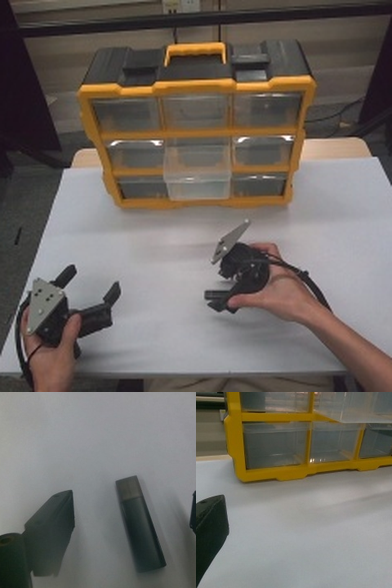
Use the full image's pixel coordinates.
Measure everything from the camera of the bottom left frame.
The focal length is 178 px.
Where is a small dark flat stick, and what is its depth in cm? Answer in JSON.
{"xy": [140, 523], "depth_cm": 11.6}
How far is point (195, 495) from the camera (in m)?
0.089
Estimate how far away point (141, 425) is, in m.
0.145
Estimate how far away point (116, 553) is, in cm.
12.1
